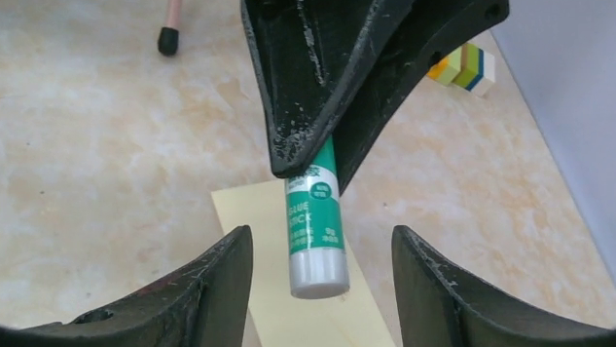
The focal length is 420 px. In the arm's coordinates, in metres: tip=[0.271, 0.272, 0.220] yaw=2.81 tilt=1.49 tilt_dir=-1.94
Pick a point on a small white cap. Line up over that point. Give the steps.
Small white cap: pixel (317, 268)
Going straight down, the gripper lands at: (322, 237)
Offset right in the image ≈ -0.005 m
Offset up in the image ≈ -0.016 m
Image right, in the arm's axes = (cos(yaw), sin(yaw)) = (cos(2.81), sin(2.81)) = (-0.946, 0.326)
Image up, in the arm's axes = (-sin(yaw), cos(yaw)) = (-0.326, -0.946)
Move = offset right * image right + offset up * image up = -0.005 * (-0.946, 0.326) + (-0.016) * (-0.326, -0.946) = (0.010, 0.014) m
Target = tip + move = (0.271, 0.272) + (0.010, 0.014) = (0.281, 0.286) m
Distance to move = sqrt(0.010^2 + 0.014^2) = 0.017 m
Lined up already (within 0.02 m)? 0.017 < 0.02, so yes
